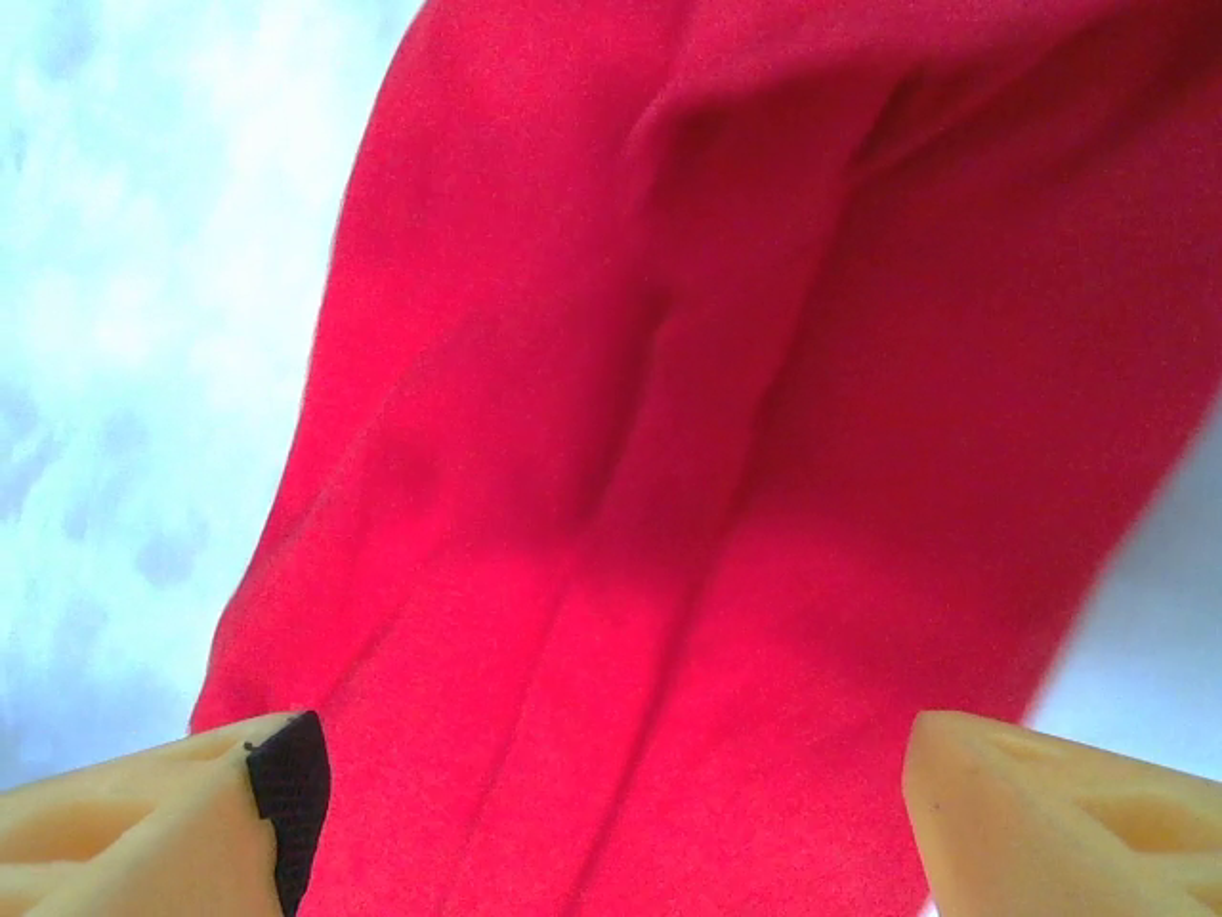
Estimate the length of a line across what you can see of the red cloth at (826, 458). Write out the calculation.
Real span ≈ 18.6 cm
Endpoints: (291, 458), (1175, 458)
Span in pixels = 1175 − 291 = 884 px
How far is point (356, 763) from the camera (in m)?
0.172
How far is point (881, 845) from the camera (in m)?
0.131
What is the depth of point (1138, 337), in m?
0.121
